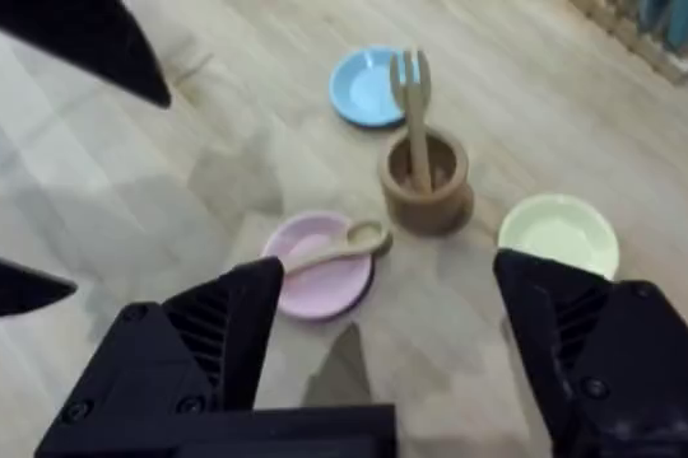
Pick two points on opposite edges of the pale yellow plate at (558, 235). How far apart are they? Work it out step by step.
Real size: about 7.5 cm
Edges: (508, 213), (618, 245)
Apparent size = sqrt((618 - 508)^2 + (245 - 213)^2) = 115 px
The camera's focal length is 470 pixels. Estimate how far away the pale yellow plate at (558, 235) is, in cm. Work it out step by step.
Distance = focal length * real size / apparent size = 470 * 7.5 / 115 = 30.7 cm
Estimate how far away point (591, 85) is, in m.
0.376
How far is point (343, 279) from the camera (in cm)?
32.5
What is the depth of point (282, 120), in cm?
38.9
